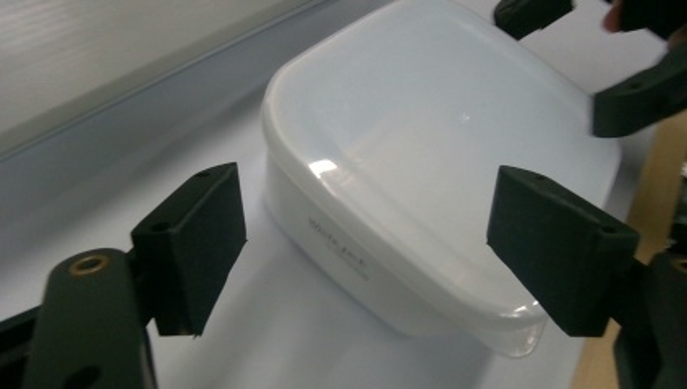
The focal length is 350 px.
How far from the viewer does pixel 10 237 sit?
130 millimetres

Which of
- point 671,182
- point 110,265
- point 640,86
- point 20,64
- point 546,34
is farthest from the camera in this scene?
point 546,34

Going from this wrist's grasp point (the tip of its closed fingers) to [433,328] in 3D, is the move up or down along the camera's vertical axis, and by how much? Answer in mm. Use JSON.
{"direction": "down", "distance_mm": 56}

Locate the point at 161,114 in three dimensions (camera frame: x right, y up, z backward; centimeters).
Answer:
(-8.9, 3.9, -17.1)

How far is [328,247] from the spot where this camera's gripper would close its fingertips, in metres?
0.05

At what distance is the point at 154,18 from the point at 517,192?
0.619 ft

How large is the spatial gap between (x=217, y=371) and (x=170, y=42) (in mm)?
152

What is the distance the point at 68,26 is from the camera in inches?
6.40

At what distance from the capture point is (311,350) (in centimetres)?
13.8

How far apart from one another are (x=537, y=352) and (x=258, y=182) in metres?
0.15

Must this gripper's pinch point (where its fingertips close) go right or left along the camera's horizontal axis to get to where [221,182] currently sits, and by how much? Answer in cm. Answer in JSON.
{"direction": "left", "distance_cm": 4.2}

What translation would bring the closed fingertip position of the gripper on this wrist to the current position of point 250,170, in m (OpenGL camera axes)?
(-0.055, 0.013, -0.057)

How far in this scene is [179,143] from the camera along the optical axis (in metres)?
0.17

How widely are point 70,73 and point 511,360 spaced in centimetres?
23.1

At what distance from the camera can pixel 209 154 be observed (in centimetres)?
16.7

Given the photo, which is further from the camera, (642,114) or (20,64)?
(20,64)

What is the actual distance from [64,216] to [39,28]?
90 mm

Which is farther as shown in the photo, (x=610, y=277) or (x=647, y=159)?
(x=647, y=159)

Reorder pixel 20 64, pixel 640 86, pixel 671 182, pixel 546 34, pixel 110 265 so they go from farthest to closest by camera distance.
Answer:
pixel 546 34 > pixel 671 182 > pixel 20 64 > pixel 640 86 > pixel 110 265

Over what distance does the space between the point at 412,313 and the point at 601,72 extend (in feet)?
0.98

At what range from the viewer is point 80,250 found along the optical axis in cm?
13.3

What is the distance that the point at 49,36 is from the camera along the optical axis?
6.19 inches

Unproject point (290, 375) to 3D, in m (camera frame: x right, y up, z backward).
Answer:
(-0.020, -0.068, -0.132)

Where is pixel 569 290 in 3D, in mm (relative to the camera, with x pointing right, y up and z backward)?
(49, -21, -75)

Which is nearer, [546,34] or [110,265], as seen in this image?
[110,265]

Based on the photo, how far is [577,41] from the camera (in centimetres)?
32.2

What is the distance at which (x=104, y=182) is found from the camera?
0.486ft
